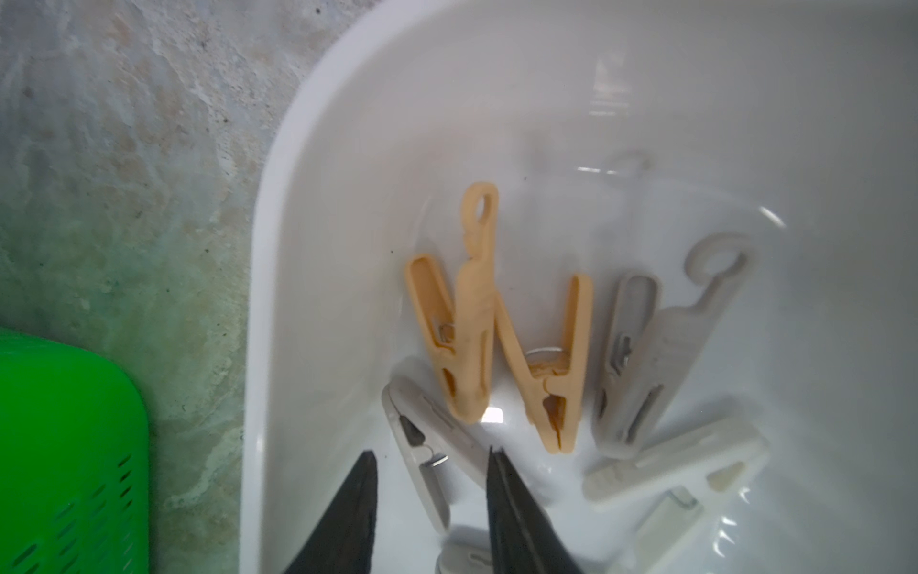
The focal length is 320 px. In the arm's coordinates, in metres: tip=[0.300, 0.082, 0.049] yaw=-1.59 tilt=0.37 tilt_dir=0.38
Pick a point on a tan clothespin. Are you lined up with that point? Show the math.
Tan clothespin: at (550, 381)
Going straight down, the gripper lands at: (452, 421)
Offset right in the image ≈ 0.035 m
Offset up in the image ≈ 0.019 m
Image right, in the arm's axes = (cos(yaw), sin(yaw)) = (cos(-1.59), sin(-1.59)) = (-0.019, -1.000)
Image up, in the arm's axes = (-sin(yaw), cos(yaw)) = (1.000, -0.019)
Move = offset right × image right + offset up × image up = 0.035 × (-0.019, -1.000) + 0.019 × (1.000, -0.019) = (0.018, -0.035) m
New position = tip + move = (0.300, 0.082) + (0.018, -0.035) = (0.318, 0.047) m
Distance to move = √(0.018² + (-0.035)²) = 0.039 m
Lined up (within 0.02 m)? 0.039 ≥ 0.02, so no
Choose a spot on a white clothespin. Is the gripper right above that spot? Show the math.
White clothespin: at (703, 465)
Going straight down, the gripper lands at: (452, 421)
Offset right in the image ≈ 0.087 m
Offset up in the image ≈ -0.007 m
Image right, in the arm's axes = (cos(yaw), sin(yaw)) = (cos(-1.59), sin(-1.59)) = (-0.019, -1.000)
Image up, in the arm's axes = (-sin(yaw), cos(yaw)) = (1.000, -0.019)
Move = offset right × image right + offset up × image up = 0.087 × (-0.019, -1.000) + (-0.007) × (1.000, -0.019) = (-0.009, -0.087) m
New position = tip + move = (0.300, 0.082) + (-0.009, -0.087) = (0.291, -0.005) m
Distance to move = √((-0.009)² + (-0.087)²) = 0.087 m
Lined up (within 0.02 m)? 0.087 ≥ 0.02, so no
